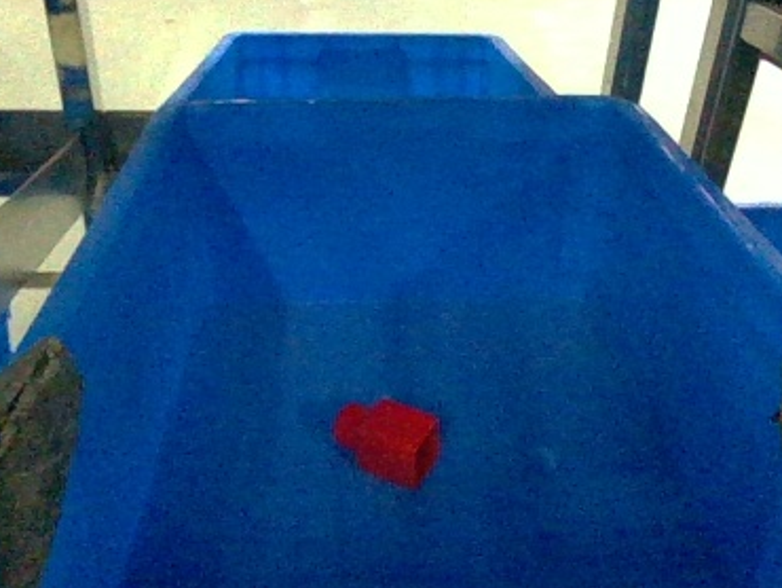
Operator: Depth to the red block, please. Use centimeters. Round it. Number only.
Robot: 50
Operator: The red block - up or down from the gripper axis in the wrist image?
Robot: down
